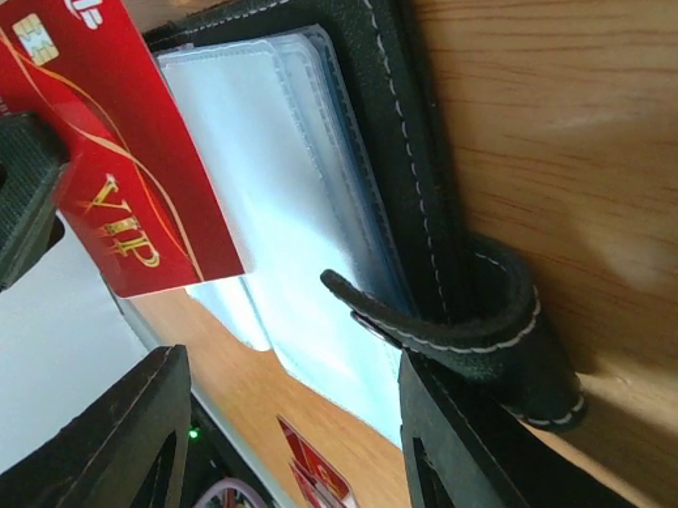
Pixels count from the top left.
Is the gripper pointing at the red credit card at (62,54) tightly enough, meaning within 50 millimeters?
No.

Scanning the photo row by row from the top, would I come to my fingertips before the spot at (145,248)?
No.

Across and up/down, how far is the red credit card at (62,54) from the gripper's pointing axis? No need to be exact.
56 millimeters left, 48 millimeters up.

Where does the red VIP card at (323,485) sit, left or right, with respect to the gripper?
Right.

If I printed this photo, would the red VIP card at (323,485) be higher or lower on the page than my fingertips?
Lower.

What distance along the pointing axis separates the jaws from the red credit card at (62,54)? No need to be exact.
52 millimeters.

